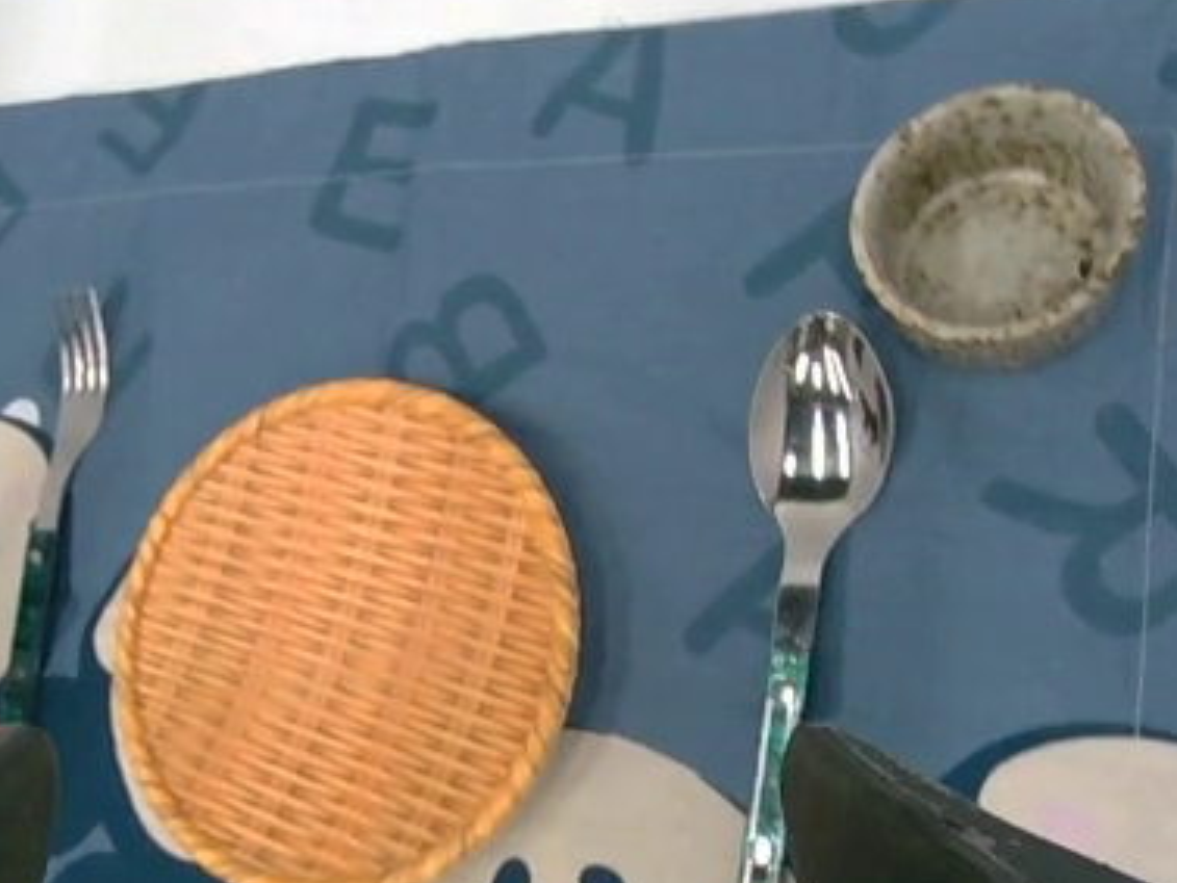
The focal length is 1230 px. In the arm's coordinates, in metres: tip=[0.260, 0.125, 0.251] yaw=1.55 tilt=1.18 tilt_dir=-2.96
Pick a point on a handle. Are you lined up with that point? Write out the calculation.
Handle: at (763, 865)
Spot straight below the gripper: (783, 848)
Gap right in the picture ≈ -0.006 m
Gap up in the picture ≈ -0.005 m
Picture right, in the arm's axes = (cos(yaw), sin(yaw)) = (cos(1.55), sin(1.55)) = (0.021, 1.000)
Picture up, in the arm's axes = (-sin(yaw), cos(yaw)) = (-1.000, 0.021)
Move = gap right * picture right + gap up * picture up = -0.006 * (0.021, 1.000) + (-0.005) * (-1.000, 0.021) = (0.005, -0.006) m
Goal = tip + move = (0.260, 0.125) + (0.005, -0.006) = (0.265, 0.119) m
Length of the move = sqrt(0.005^2 + (-0.006)^2) = 0.008 m
Lined up (within 0.02 m)? 0.008 < 0.02, so yes
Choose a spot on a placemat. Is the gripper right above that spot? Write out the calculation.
Placemat: at (566, 232)
Spot straight below the gripper: (783, 848)
Gap right in the picture ≈ -0.057 m
Gap up in the picture ≈ 0.209 m
Picture right, in the arm's axes = (cos(yaw), sin(yaw)) = (cos(1.55), sin(1.55)) = (0.021, 1.000)
Picture up, in the arm's axes = (-sin(yaw), cos(yaw)) = (-1.000, 0.021)
Move = gap right * picture right + gap up * picture up = -0.057 * (0.021, 1.000) + 0.209 * (-1.000, 0.021) = (-0.210, -0.053) m
Goal = tip + move = (0.260, 0.125) + (-0.210, -0.053) = (0.050, 0.072) m
Length of the move = sqrt((-0.210)^2 + (-0.053)^2) = 0.217 m
Lined up (within 0.02 m)? 0.217 >= 0.02, so no
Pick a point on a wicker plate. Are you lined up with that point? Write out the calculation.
Wicker plate: at (344, 631)
Spot straight below the gripper: (783, 848)
Gap right in the picture ≈ -0.144 m
Gap up in the picture ≈ 0.077 m
Picture right, in the arm's axes = (cos(yaw), sin(yaw)) = (cos(1.55), sin(1.55)) = (0.021, 1.000)
Picture up, in the arm's axes = (-sin(yaw), cos(yaw)) = (-1.000, 0.021)
Move = gap right * picture right + gap up * picture up = -0.144 * (0.021, 1.000) + 0.077 * (-1.000, 0.021) = (-0.080, -0.142) m
Goal = tip + move = (0.260, 0.125) + (-0.080, -0.142) = (0.180, -0.017) m
Length of the move = sqrt((-0.080)^2 + (-0.142)^2) = 0.163 m
Lined up (within 0.02 m)? 0.163 >= 0.02, so no
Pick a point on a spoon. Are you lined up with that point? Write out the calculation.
Spoon: at (825, 422)
Spot straight below the gripper: (783, 848)
Gap right in the picture ≈ 0.025 m
Gap up in the picture ≈ 0.118 m
Picture right, in the arm's axes = (cos(yaw), sin(yaw)) = (cos(1.55), sin(1.55)) = (0.021, 1.000)
Picture up, in the arm's axes = (-sin(yaw), cos(yaw)) = (-1.000, 0.021)
Move = gap right * picture right + gap up * picture up = 0.025 * (0.021, 1.000) + 0.118 * (-1.000, 0.021) = (-0.117, 0.027) m
Goal = tip + move = (0.260, 0.125) + (-0.117, 0.027) = (0.143, 0.152) m
Length of the move = sqrt((-0.117)^2 + 0.027^2) = 0.120 m
Lined up (within 0.02 m)? 0.120 >= 0.02, so no
